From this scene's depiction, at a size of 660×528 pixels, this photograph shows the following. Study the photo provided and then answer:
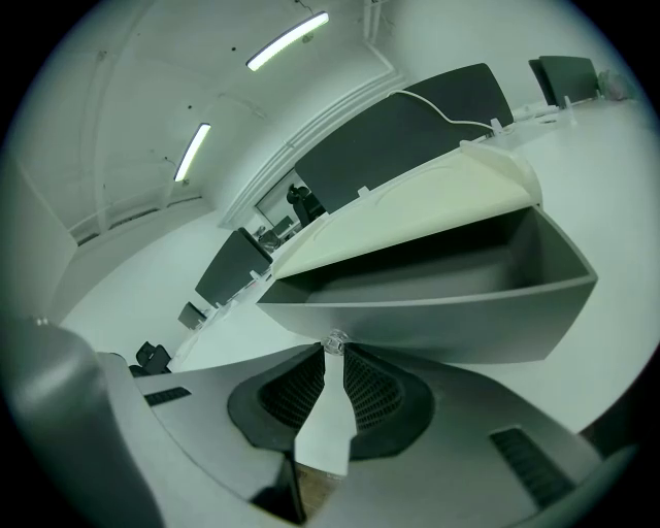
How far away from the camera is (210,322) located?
0.915 meters

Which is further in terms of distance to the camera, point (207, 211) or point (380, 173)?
point (207, 211)

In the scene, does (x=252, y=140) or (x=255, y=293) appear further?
(x=252, y=140)

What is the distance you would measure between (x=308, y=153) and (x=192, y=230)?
4.056 meters

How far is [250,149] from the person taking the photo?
258.9 centimetres

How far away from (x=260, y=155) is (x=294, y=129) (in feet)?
2.922

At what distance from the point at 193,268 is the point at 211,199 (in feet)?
6.400

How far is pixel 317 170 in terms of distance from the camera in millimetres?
456

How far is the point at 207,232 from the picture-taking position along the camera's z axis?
10.482 ft

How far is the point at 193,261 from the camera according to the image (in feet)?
8.815

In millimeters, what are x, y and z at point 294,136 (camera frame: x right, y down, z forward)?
(-685, -2340, 2262)

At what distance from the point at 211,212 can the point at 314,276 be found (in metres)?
4.766

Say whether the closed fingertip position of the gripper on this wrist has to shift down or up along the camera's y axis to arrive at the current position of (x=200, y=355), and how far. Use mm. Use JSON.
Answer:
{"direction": "down", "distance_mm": 330}

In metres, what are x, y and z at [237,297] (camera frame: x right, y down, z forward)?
(-0.569, 0.181, 0.841)

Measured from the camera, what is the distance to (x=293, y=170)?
127.58 inches

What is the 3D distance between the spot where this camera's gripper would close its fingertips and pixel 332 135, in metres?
0.524

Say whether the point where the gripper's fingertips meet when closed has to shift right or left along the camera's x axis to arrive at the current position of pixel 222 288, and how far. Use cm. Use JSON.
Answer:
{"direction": "left", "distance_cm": 72.0}

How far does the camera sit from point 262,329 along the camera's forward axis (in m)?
0.303

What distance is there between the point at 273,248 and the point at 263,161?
1.870m

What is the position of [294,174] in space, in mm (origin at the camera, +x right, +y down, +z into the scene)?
(-902, -2183, 3297)

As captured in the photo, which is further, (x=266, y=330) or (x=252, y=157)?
(x=252, y=157)

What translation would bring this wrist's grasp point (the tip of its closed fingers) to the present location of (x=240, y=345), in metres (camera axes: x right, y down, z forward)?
(-0.204, 0.128, 0.199)

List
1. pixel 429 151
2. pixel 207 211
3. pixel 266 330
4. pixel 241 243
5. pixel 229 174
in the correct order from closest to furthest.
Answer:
pixel 266 330, pixel 429 151, pixel 241 243, pixel 229 174, pixel 207 211

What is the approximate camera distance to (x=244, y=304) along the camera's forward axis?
568 millimetres

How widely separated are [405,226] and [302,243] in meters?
0.171

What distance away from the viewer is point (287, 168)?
3.075m

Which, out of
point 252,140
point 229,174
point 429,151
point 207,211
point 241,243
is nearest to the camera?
point 429,151
